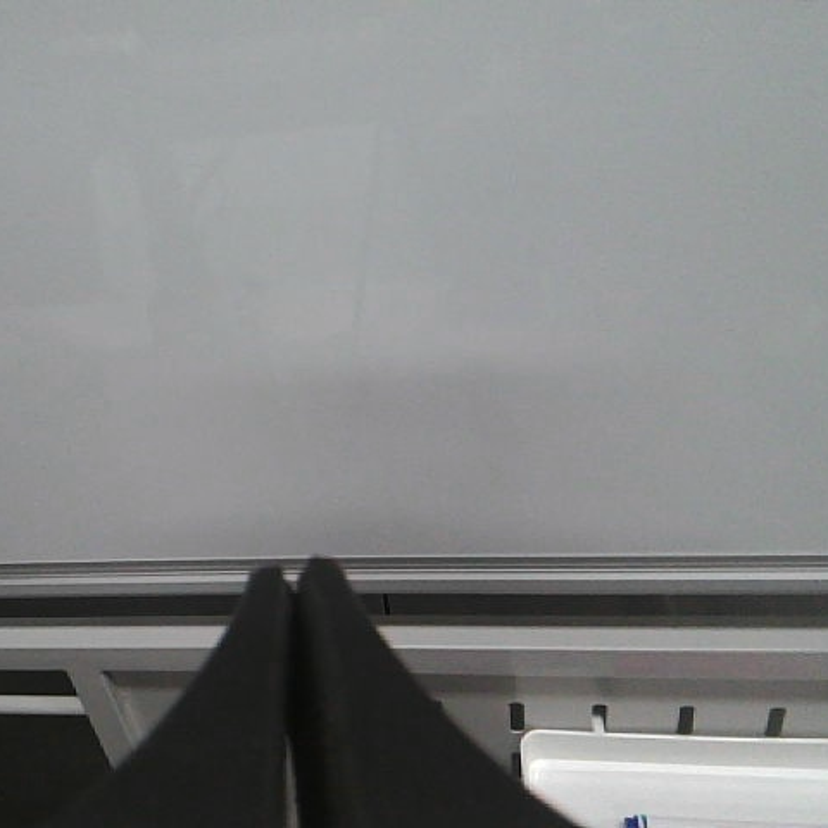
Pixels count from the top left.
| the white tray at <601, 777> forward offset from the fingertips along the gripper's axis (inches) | 8.7 |
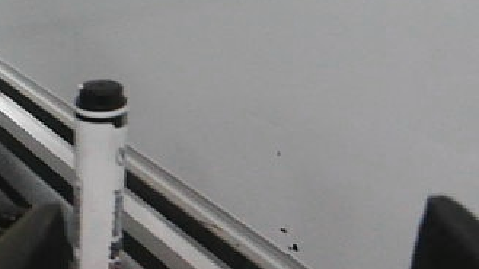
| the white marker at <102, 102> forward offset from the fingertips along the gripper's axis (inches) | 2.6 |
